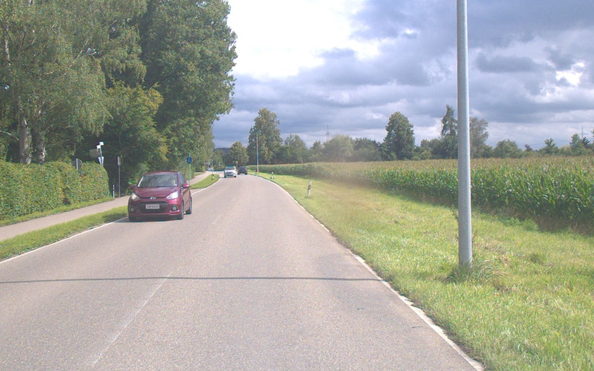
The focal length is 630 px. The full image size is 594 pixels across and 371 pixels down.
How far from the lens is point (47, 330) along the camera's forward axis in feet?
19.5

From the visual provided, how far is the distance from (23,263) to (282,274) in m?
4.71

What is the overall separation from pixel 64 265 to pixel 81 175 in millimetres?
26891

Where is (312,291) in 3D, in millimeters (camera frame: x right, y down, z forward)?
(194, 1273, 7966)

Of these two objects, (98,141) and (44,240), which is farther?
(98,141)

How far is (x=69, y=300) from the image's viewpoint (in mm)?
7299

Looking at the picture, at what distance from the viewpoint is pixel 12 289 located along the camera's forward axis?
321 inches

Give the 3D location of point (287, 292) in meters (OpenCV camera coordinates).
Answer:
(-0.12, 1.26, 7.76)

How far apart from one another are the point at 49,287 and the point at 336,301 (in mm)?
3821

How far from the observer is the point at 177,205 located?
19681mm

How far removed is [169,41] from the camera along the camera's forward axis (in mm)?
54525

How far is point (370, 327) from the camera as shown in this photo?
6.20m

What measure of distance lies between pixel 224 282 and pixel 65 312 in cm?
230

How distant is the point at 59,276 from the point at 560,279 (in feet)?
23.4

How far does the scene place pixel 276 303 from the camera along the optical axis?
715cm

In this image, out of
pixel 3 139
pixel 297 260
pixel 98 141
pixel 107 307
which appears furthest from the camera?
pixel 98 141

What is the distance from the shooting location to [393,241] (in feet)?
44.2

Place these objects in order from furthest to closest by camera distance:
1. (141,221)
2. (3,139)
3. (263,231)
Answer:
(3,139)
(141,221)
(263,231)

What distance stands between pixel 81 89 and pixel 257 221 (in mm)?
18021

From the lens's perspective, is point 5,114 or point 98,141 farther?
point 98,141

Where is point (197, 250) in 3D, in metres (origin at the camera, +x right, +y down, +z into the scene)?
(-1.88, 1.17, 11.83)

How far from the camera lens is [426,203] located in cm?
2893

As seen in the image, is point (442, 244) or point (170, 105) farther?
point (170, 105)
